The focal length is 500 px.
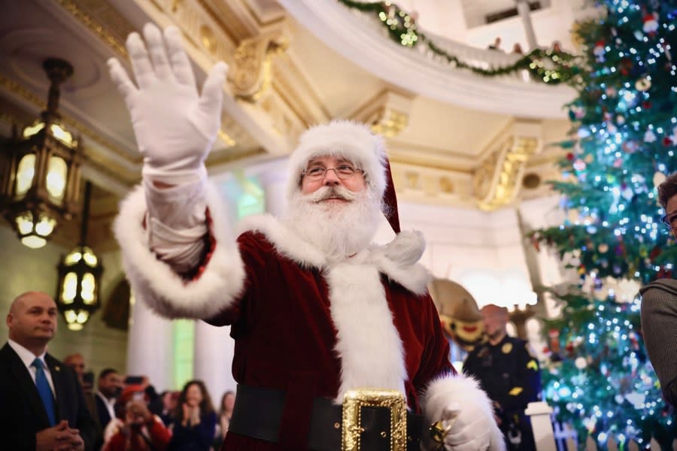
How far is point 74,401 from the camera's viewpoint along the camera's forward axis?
120 inches

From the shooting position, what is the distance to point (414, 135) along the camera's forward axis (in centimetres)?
883

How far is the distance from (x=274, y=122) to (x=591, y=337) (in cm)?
447

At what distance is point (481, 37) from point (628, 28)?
7.67 metres

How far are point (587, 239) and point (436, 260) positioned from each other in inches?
204

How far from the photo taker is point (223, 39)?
5793mm

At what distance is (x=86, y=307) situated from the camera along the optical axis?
6.00 metres

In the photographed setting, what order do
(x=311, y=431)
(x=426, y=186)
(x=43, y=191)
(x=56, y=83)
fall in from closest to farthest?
1. (x=311, y=431)
2. (x=43, y=191)
3. (x=56, y=83)
4. (x=426, y=186)

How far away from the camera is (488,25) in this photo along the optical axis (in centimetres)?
1130

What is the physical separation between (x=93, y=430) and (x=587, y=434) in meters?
3.54

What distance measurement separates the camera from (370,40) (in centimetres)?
673

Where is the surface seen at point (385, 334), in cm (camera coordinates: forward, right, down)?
(158, 15, 34)

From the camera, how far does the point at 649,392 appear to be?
11.3ft

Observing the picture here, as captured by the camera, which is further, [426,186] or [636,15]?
[426,186]

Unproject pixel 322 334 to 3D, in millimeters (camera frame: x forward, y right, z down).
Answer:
(1566, -51, 340)

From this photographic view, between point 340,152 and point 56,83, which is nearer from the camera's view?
point 340,152

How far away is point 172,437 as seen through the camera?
4.05 metres

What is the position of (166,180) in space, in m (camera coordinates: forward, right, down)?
(1.12, -0.38, -0.10)

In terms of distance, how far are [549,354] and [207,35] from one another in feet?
15.5

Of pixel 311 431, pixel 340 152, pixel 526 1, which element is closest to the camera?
pixel 311 431

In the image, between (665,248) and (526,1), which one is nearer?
(665,248)

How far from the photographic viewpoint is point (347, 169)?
201cm

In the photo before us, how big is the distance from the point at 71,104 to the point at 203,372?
3713 mm
